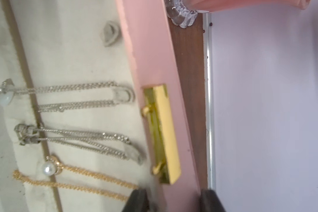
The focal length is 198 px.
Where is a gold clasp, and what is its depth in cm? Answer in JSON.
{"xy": [161, 133], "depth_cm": 7.3}
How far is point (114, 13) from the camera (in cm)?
8.0
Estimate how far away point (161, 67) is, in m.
0.081
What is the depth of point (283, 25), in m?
0.334
